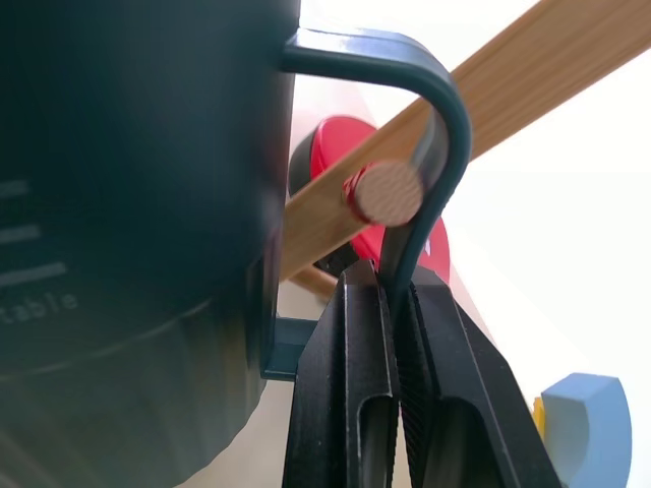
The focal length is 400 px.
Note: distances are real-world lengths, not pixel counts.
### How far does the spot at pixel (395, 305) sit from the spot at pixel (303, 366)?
It comes to 0.9 inches.

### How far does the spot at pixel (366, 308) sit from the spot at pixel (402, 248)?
It comes to 0.5 inches.

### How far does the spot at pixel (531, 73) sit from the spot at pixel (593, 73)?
It comes to 0.5 inches.

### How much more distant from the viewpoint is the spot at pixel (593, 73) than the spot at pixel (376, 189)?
Looks like 1.1 inches.

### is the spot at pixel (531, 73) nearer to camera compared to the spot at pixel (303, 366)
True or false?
false

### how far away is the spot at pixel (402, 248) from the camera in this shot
Looks like 2.8 inches.

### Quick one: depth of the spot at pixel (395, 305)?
It's roughly 3.0 inches from the lens.

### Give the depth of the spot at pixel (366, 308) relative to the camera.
The camera is 2.8 inches from the spot at pixel (366, 308).

